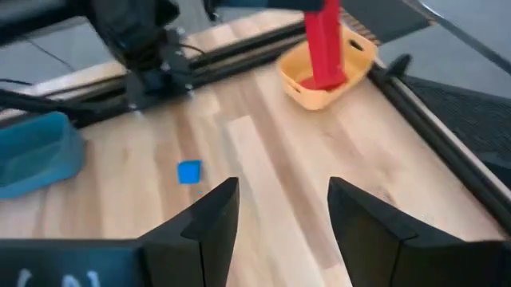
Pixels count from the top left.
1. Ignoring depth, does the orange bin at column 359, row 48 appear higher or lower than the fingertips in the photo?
The orange bin at column 359, row 48 is higher in the photo.
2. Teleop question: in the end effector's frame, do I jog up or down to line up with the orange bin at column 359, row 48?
Go up.
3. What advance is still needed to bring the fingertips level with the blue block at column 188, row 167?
Around 26.0 cm to go.
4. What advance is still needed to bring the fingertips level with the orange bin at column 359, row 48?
Around 38.9 cm to go.
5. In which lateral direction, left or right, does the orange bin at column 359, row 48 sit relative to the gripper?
right
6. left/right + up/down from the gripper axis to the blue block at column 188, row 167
You'd move 11.8 cm left and 11.2 cm down.
